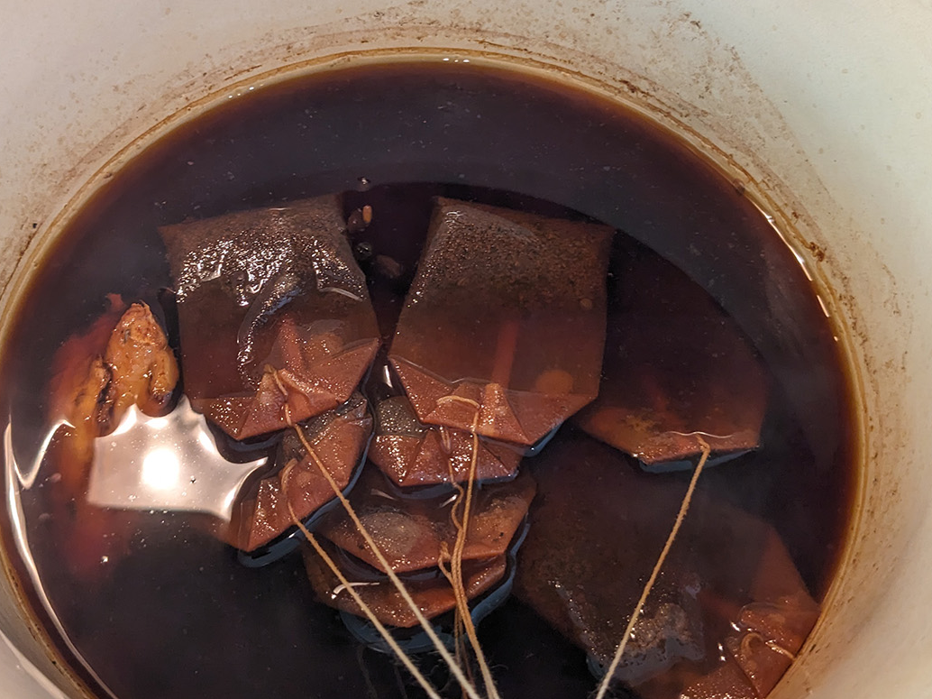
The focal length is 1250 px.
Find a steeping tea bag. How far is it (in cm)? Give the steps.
Pixel: (693, 593)
Opposite edges: (538, 495), (786, 668)
Span in the image = sqrt((786 - 538)^2 + (668 - 495)^2) = 302 px
Real span ≈ 6.8 cm
Distance = focal length * real span / span in the image = 1250 * 6.8 / 302 = 28.1 cm
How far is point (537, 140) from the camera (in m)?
0.35
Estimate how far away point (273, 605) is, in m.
0.28
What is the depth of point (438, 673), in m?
0.27
